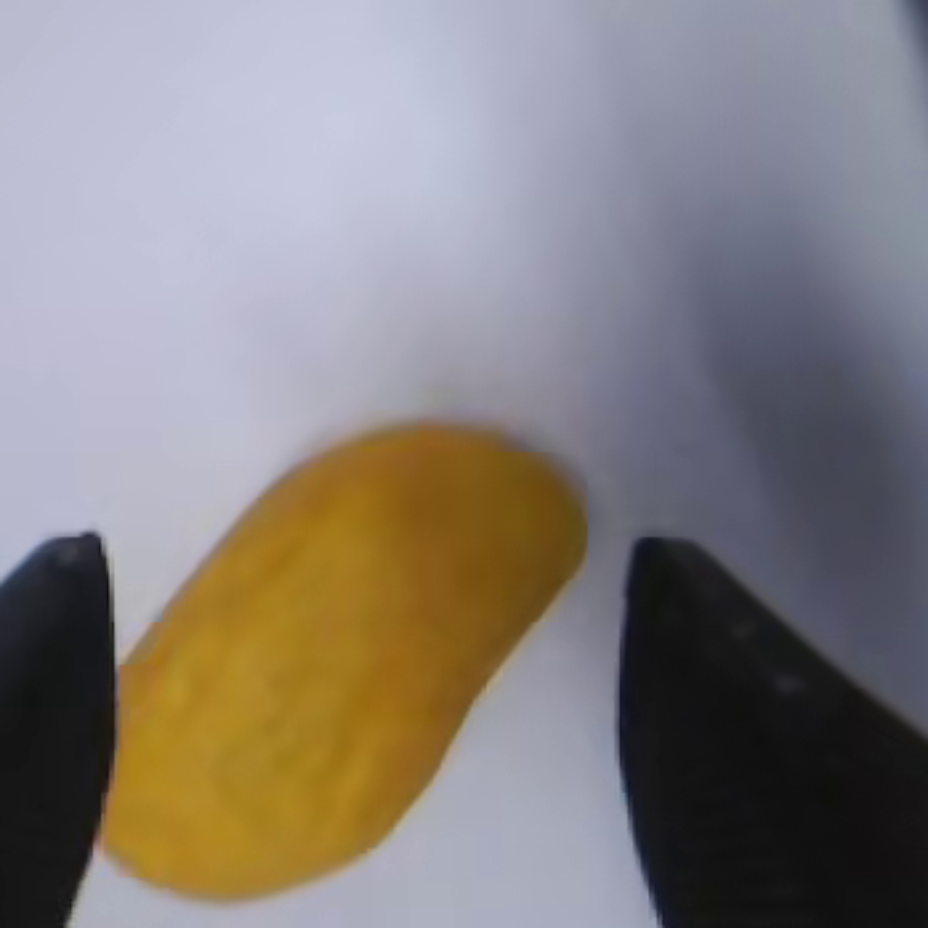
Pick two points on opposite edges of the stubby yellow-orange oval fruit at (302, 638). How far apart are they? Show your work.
Physical size ≈ 5.9 cm
Opposite edges: (203, 561), (446, 751)
Size in the image = √((446 − 203)² + (751 − 561)²) = 308 px
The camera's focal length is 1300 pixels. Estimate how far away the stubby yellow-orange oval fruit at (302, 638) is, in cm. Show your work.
Distance from the camera = focal length × physical size ÷ size in the image = 1300 × 5.9 ÷ 308 = 24.9 cm
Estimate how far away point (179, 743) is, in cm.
23.4
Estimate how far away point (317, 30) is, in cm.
27.5
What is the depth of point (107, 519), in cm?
28.0
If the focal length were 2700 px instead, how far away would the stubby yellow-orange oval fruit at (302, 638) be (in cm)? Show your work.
Distance from the camera = focal length × physical size ÷ size in the image = 2700 × 5.9 ÷ 308 = 51.7 cm
